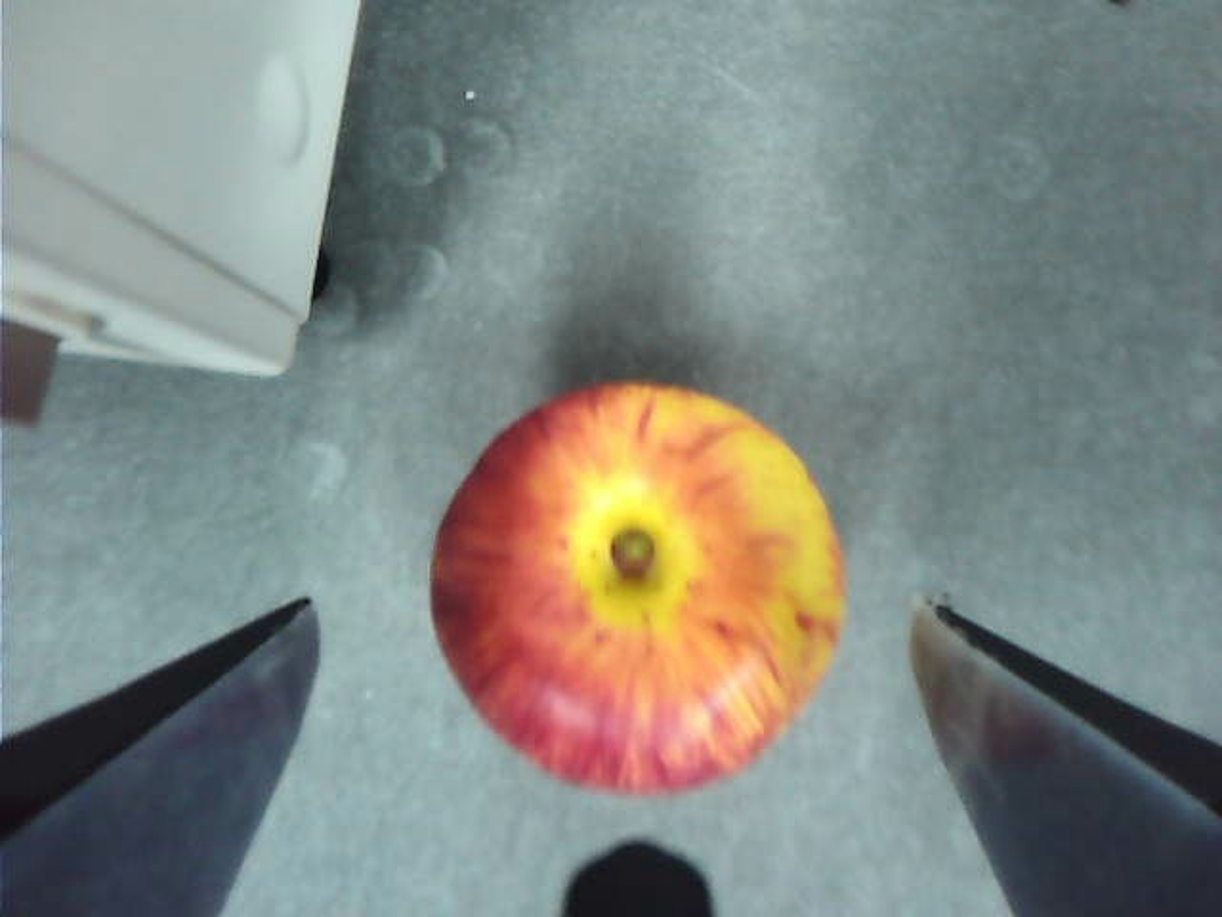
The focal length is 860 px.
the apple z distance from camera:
5.7 in
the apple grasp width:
2.8 in
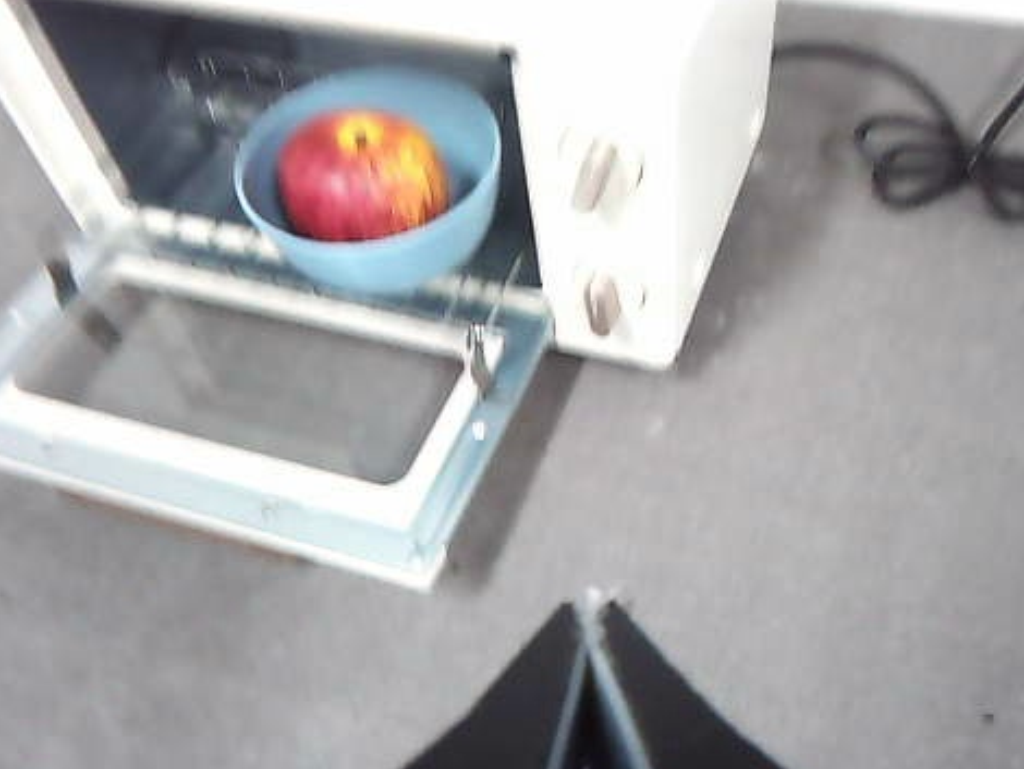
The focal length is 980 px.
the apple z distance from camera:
16.6 in
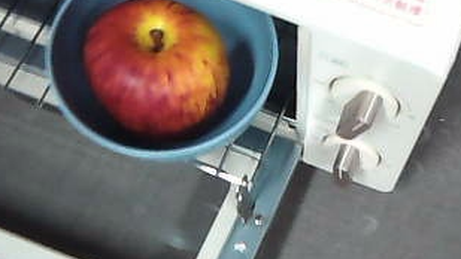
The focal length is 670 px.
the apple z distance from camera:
13.1 in
